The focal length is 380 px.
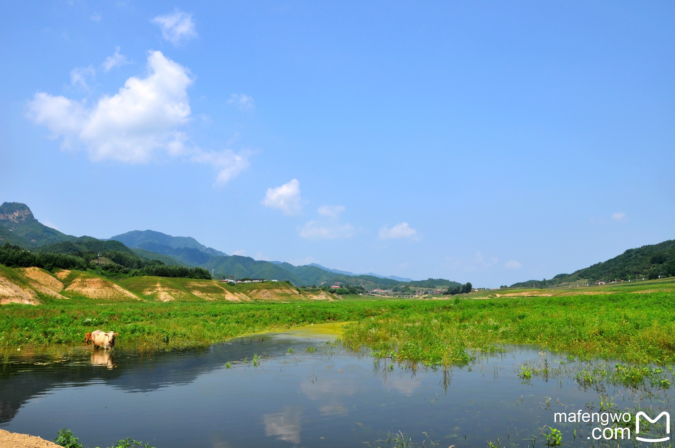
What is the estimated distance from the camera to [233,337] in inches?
1097

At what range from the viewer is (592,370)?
48.9 feet

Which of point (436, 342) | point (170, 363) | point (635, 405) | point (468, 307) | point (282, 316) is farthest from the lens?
point (468, 307)

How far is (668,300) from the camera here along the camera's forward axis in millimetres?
36656

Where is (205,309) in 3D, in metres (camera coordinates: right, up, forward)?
(-18.75, -12.15, 53.91)

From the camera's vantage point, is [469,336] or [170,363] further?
[469,336]

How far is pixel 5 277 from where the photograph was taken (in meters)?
64.5

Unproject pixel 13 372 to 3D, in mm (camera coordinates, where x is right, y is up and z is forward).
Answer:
(-13324, -6083, 15586)

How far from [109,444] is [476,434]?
8.71 m

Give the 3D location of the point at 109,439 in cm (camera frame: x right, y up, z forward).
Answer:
(-548, -519, 914)

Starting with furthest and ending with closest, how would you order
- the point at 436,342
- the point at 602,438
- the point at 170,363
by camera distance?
the point at 436,342 > the point at 170,363 > the point at 602,438

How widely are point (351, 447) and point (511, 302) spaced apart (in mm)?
49197

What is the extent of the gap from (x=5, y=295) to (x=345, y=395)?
71.6m

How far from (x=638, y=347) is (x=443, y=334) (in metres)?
9.82

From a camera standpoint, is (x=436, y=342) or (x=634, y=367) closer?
(x=634, y=367)

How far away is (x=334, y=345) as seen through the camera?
23.7 meters

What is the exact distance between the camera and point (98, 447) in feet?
27.9

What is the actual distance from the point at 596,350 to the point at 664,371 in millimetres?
3937

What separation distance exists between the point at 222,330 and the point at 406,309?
3260cm

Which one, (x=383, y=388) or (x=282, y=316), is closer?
(x=383, y=388)

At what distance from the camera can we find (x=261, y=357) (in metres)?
19.5

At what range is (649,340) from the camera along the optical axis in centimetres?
1878

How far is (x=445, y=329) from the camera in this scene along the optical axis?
26.2m
